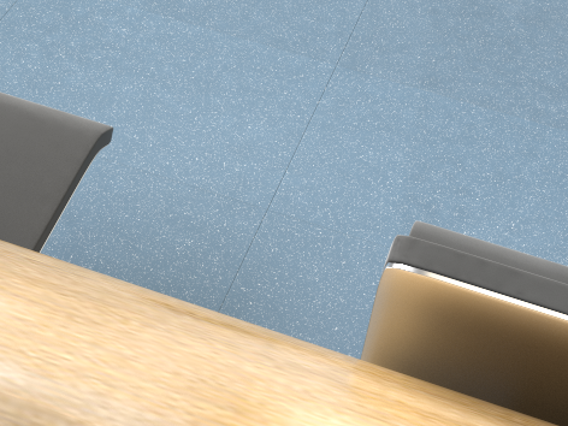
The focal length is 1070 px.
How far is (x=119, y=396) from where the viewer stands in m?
0.83

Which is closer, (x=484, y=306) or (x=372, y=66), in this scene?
(x=484, y=306)

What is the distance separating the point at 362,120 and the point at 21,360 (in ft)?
5.05

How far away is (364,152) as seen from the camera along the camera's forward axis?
7.32 feet

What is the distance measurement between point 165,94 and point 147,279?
0.52 m

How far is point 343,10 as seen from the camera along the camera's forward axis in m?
2.57

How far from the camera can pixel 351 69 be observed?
242 cm

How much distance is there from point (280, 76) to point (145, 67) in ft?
0.98

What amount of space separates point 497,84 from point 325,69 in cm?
38

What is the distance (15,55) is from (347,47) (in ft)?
2.43

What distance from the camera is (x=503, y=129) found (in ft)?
7.65

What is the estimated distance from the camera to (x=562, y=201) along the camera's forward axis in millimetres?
2196

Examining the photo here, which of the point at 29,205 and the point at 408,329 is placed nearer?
the point at 408,329

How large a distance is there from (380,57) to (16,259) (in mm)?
1657

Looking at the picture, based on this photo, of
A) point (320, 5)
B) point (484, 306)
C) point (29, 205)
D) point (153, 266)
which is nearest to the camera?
point (484, 306)

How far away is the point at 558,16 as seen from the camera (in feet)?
8.68

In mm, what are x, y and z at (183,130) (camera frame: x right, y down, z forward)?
(-208, -169, 2214)

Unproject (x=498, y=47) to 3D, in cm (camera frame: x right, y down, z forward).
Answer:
(49, -38, 253)

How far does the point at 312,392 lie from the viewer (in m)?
0.84

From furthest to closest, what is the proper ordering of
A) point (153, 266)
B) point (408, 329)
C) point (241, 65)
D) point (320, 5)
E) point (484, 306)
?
point (320, 5) → point (241, 65) → point (153, 266) → point (408, 329) → point (484, 306)

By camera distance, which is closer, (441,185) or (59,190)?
(59,190)

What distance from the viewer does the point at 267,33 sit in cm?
247

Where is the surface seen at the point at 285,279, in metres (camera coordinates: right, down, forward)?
(0.00, 0.12, 1.96)
